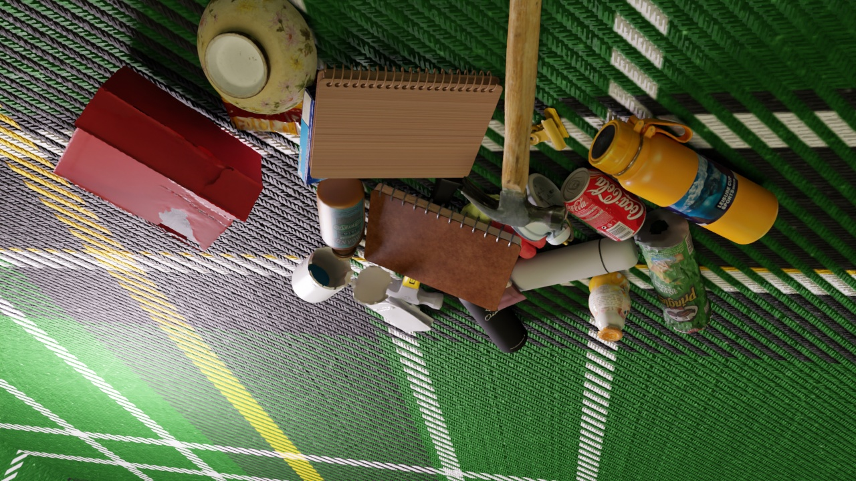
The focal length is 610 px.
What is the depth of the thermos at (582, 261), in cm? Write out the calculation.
Opposite edges: (511, 277), (637, 248)
Actual span across the line of sight ≈ 19.7 cm
Span in pixels = sqrt((637 - 511)^2 + (277 - 248)^2) = 129 px
Distance from the camera = focal length * actual span / span in pixels = 610 * 19.7 / 129 = 93.2 cm
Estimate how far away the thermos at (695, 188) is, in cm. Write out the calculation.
Opposite edges: (598, 130), (776, 218)
Actual span across the line of sight ≈ 24.1 cm
Span in pixels = sqrt((776 - 598)^2 + (218 - 130)^2) = 199 px
Distance from the camera = focal length * actual span / span in pixels = 610 * 24.1 / 199 = 73.9 cm
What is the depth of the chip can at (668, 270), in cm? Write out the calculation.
Opposite edges: (653, 209), (694, 332)
Actual span across the line of sight ≈ 18.8 cm
Span in pixels = sqrt((694 - 653)^2 + (332 - 209)^2) = 130 px
Distance from the camera = focal length * actual span / span in pixels = 610 * 18.8 / 130 = 88.2 cm
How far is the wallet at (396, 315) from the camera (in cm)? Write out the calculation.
Opposite edges: (377, 303), (429, 329)
Actual span across the line of sight ≈ 10.8 cm
Span in pixels = sqrt((429 - 377)^2 + (329 - 303)^2) = 58 px
Distance from the camera = focal length * actual span / span in pixels = 610 * 10.8 / 58 = 113.6 cm
